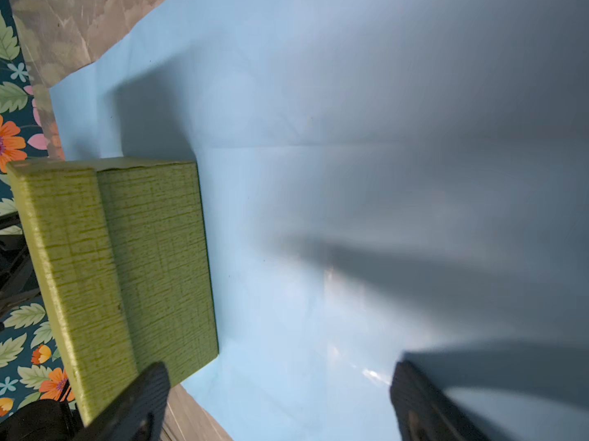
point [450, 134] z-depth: 0.073 m
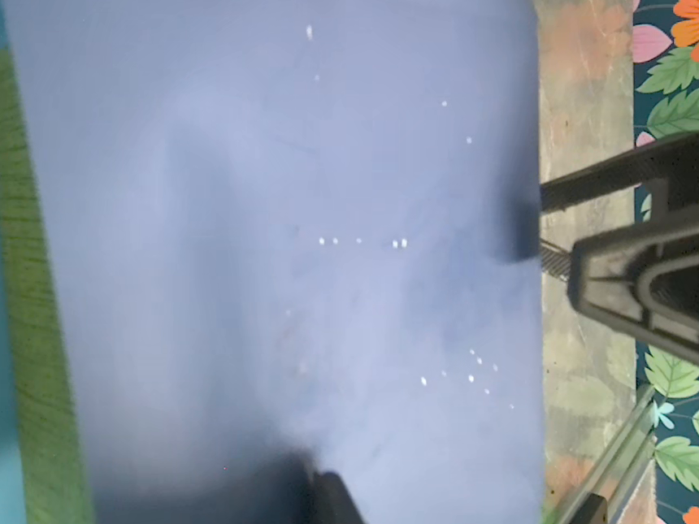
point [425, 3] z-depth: 0.108 m
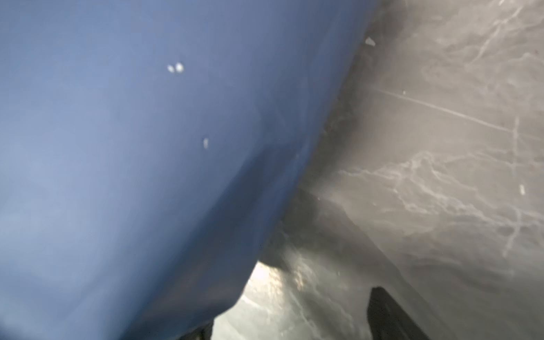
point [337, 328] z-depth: 0.115 m
